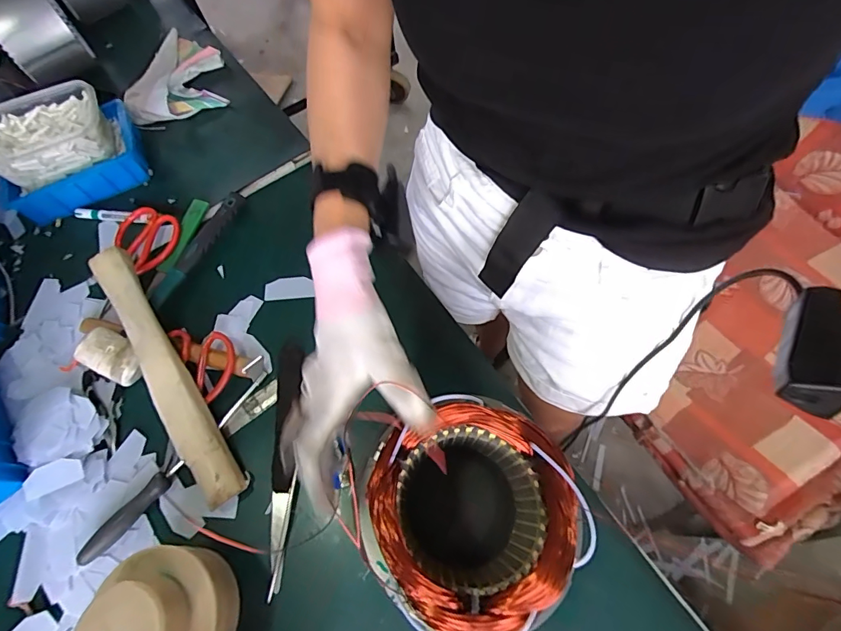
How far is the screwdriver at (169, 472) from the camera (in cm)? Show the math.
Opposite edges: (82, 566), (276, 381)
Actual span across the line of sight ≈ 29.3 cm
Apparent span = √((276 − 82)² + (566 − 381)²) = 268 px
Focal length ≈ 450 px
Depth = focal length × actual span / apparent span = 450 × 29.3 / 268 = 49.2 cm
